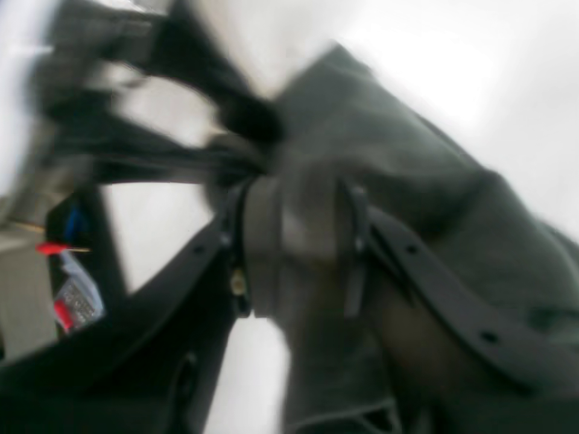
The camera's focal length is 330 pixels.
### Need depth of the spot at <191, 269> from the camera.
Roughly 75 millimetres

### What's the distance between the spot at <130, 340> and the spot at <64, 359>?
Roughly 9 millimetres

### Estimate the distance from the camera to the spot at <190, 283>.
Roughly 71 millimetres

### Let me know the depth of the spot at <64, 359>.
Roughly 52 millimetres

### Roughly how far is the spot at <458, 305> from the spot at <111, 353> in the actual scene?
Roughly 61 millimetres

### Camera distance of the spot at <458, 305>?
Roughly 62 millimetres

